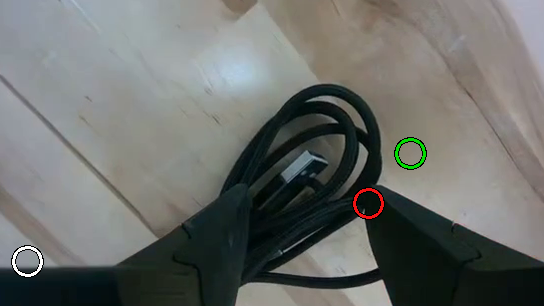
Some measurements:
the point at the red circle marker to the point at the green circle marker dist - 0.029m
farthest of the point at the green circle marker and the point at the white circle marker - The point at the white circle marker
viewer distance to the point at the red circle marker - 0.100m
